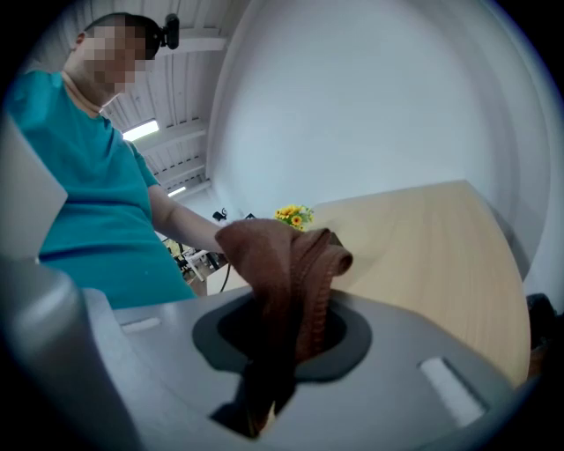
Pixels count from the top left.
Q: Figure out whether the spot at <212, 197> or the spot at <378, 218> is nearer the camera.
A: spot at <378, 218>
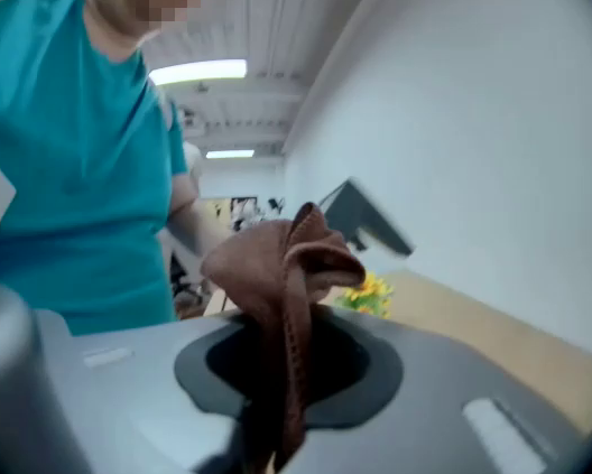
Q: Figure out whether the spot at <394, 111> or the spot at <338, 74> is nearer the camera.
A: spot at <394, 111>
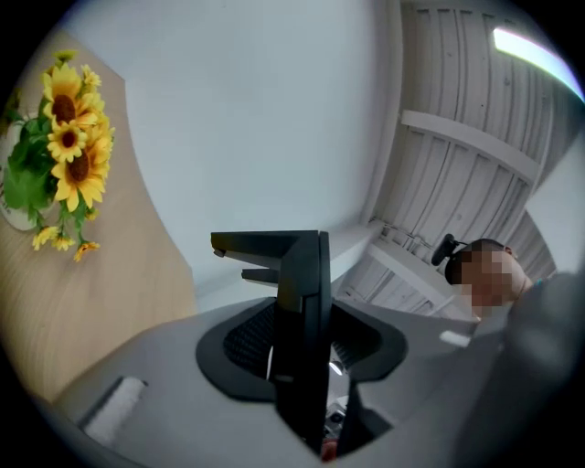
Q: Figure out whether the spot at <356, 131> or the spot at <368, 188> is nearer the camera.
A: spot at <356, 131>
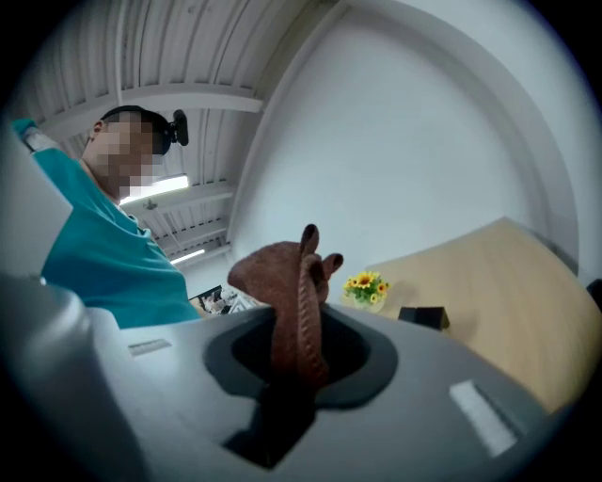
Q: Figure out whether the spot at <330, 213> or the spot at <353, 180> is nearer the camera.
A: spot at <353, 180>
